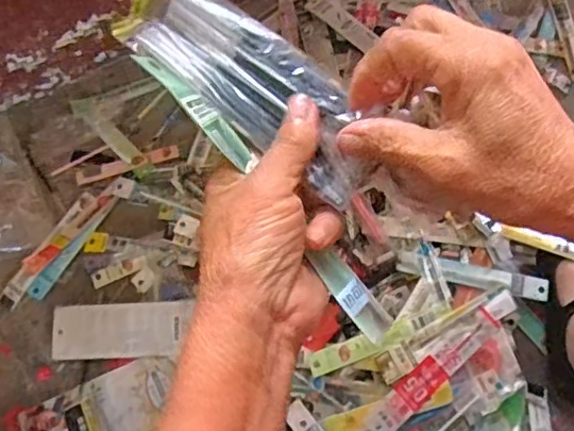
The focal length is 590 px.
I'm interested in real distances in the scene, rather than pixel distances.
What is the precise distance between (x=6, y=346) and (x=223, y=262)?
0.647m

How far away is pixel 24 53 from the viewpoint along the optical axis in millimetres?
799

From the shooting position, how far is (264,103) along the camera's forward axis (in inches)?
11.68

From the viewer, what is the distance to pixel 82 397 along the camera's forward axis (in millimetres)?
735

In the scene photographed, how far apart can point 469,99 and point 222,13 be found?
13.8cm

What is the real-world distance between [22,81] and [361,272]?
54.2 cm

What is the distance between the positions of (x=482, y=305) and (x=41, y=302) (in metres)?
0.559

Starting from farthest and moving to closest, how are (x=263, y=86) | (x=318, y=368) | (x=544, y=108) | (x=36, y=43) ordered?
1. (x=36, y=43)
2. (x=318, y=368)
3. (x=263, y=86)
4. (x=544, y=108)

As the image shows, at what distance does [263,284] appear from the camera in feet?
0.813

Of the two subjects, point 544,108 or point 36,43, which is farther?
point 36,43

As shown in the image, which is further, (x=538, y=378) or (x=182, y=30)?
(x=538, y=378)

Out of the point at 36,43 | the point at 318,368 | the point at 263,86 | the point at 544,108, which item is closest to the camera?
the point at 544,108

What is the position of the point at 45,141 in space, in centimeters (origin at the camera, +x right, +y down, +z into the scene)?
(-34.8, -10.8, 86.8)

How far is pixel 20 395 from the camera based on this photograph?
752 mm

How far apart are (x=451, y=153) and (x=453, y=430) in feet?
1.706

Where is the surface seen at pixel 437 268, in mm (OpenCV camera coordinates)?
(177, 62, 690)

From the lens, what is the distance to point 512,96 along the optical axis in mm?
231

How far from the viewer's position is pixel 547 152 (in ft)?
0.759

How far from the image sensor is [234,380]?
0.241 metres

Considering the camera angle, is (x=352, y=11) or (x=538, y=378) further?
(x=352, y=11)

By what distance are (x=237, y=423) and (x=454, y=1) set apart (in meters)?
0.799

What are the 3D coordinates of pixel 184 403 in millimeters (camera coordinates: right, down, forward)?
(-41, 75, 239)

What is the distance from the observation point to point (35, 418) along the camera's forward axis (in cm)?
73.5
